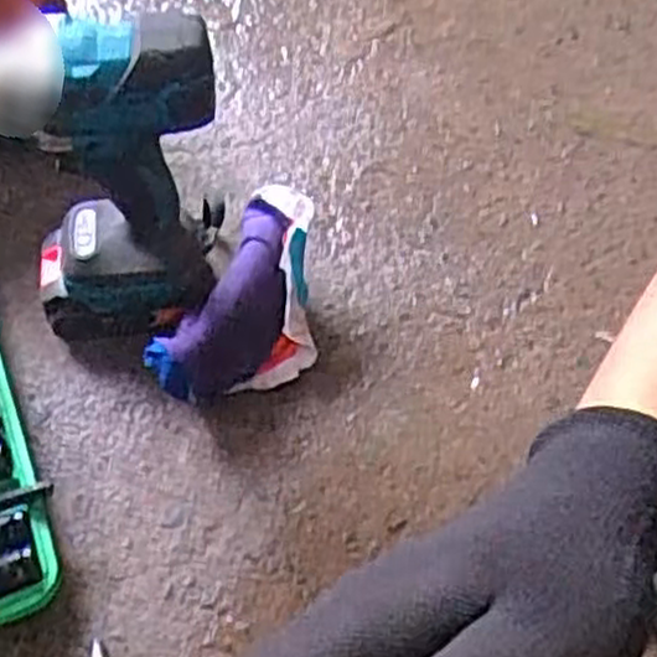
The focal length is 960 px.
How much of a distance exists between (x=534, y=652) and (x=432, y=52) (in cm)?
65.0

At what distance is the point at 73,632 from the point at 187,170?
36.0 centimetres

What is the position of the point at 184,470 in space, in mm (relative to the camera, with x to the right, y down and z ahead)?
(-93, 91, 615)

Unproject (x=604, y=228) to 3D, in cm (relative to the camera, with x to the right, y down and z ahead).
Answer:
(20.4, -7.5, 72.5)

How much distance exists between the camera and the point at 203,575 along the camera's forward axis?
57.8 centimetres

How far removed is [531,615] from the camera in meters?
0.251

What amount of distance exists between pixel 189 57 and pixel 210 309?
18.0 centimetres

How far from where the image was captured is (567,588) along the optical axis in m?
0.260

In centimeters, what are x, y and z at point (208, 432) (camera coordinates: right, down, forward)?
(-7.9, 6.8, 62.5)

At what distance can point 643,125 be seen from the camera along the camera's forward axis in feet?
2.562

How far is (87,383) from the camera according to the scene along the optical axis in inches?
25.37

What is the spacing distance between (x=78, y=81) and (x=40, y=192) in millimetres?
244

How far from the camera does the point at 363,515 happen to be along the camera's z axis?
0.601 m

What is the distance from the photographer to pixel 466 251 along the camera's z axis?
0.707 metres

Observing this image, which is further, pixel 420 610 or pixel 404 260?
pixel 404 260

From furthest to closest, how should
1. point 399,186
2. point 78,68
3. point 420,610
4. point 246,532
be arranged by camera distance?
1. point 399,186
2. point 246,532
3. point 78,68
4. point 420,610

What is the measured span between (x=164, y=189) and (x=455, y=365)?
230 mm

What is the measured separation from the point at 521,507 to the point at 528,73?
1.962 ft

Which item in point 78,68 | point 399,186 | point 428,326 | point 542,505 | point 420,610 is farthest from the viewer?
point 399,186

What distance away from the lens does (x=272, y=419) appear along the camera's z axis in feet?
2.075

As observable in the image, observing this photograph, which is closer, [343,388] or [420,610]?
[420,610]

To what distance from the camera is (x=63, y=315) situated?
63.7cm
